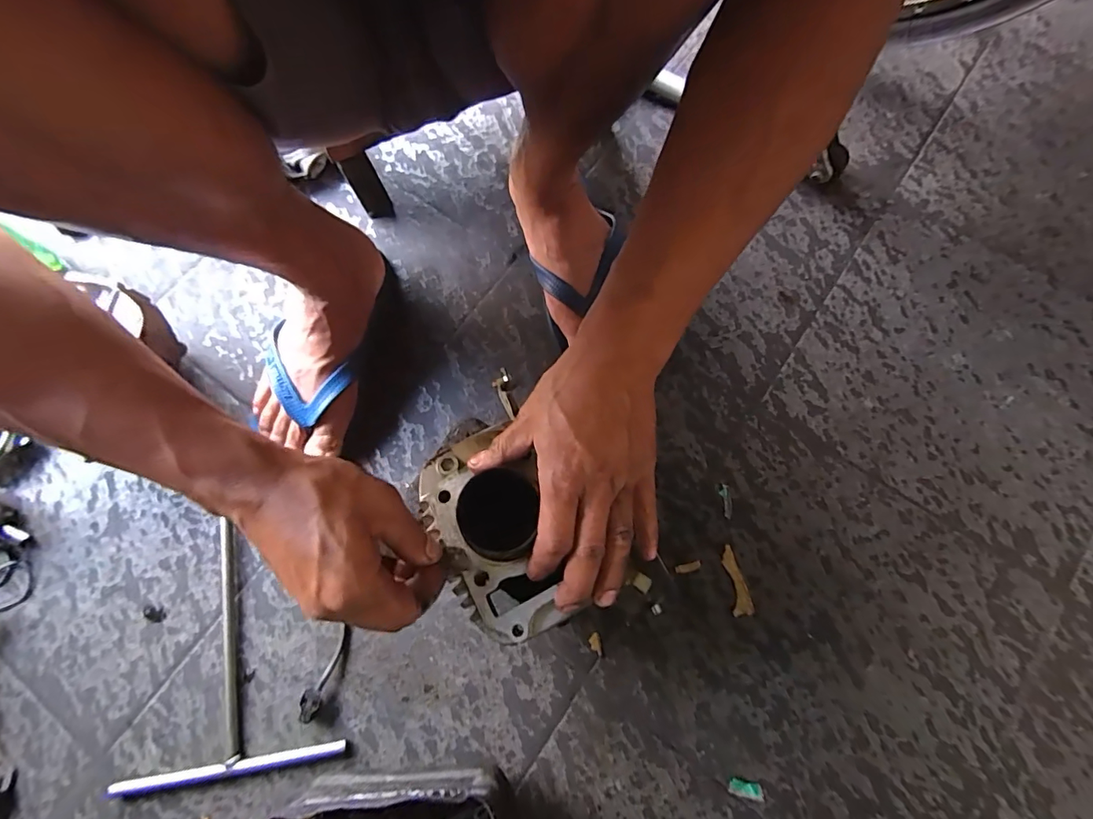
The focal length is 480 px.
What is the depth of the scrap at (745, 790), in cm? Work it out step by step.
Edge pixels: (727, 784), (764, 795)
Real size: about 3.1 cm
Apparent size = sqrt((764 - 727)^2 + (795 - 784)^2) = 39 px
Distance from the camera = focal length * real size / apparent size = 480 * 3.1 / 39 = 38.2 cm
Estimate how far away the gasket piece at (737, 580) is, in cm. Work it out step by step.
Edge pixels: (727, 543), (744, 616)
Real size: about 6.7 cm
Apparent size = sqrt((744 - 727)^2 + (616 - 543)^2) = 75 px
Distance from the camera = focal length * real size / apparent size = 480 * 6.7 / 75 = 42.9 cm
